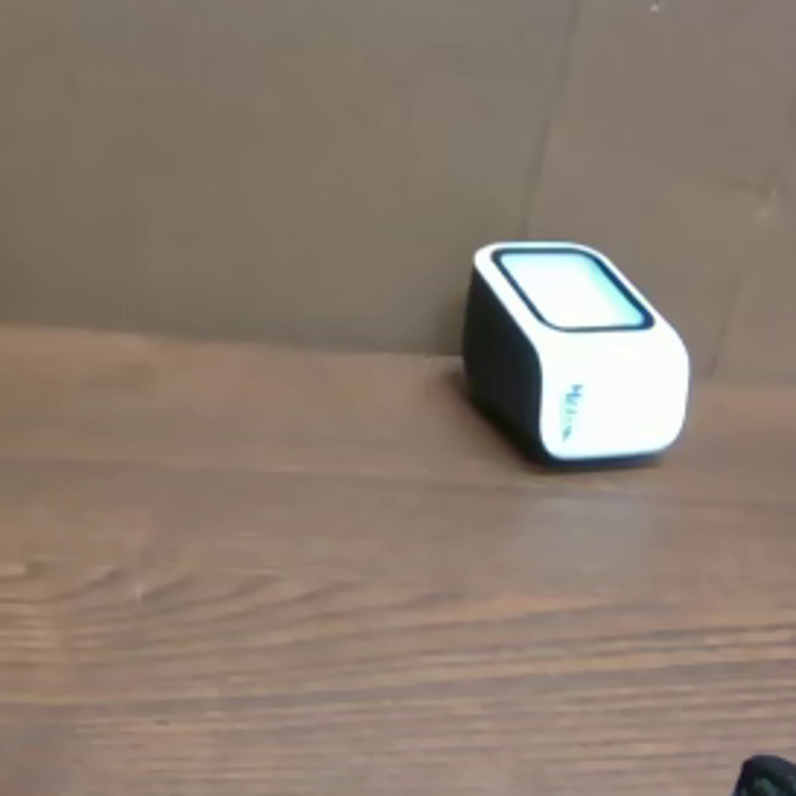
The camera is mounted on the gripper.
Is the scanner at x=572, y=354 small enough across to fit a 8 centimetres opening? Yes or no?
no

